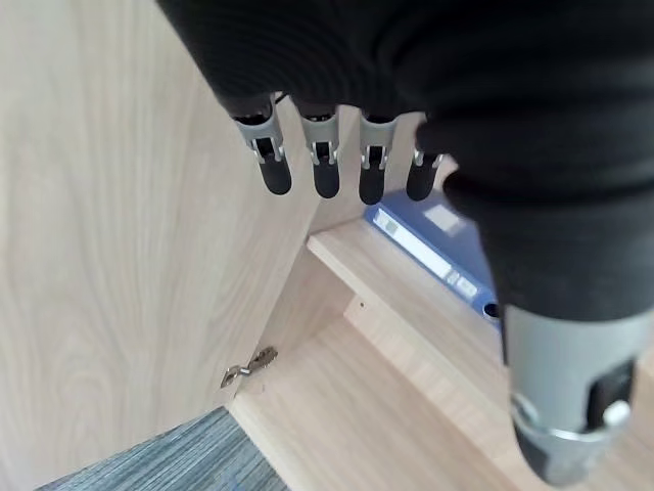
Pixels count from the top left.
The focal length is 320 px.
i need the depth for the point at (7,284)
16.7 cm
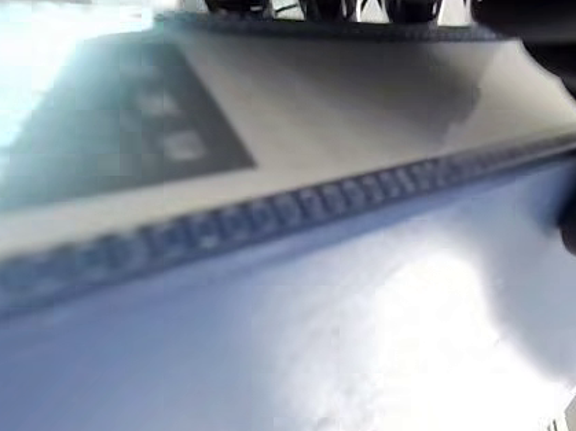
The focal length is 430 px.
i need the depth for the point at (550,125)
8.1 cm
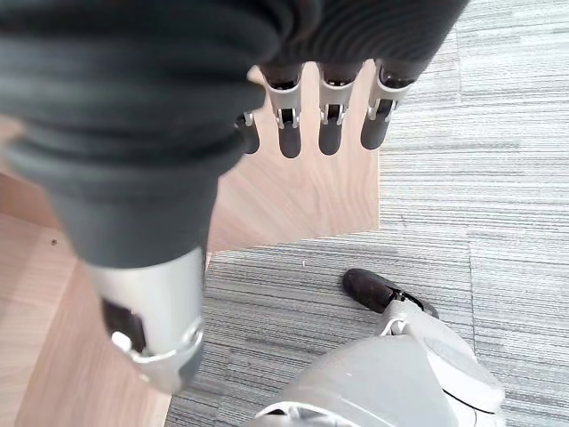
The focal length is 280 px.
i need the depth for the point at (294,216)
52.8 cm
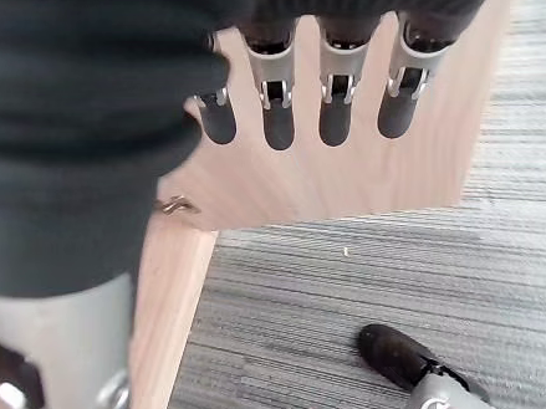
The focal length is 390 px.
i need the depth for the point at (340,175)
53.6 cm
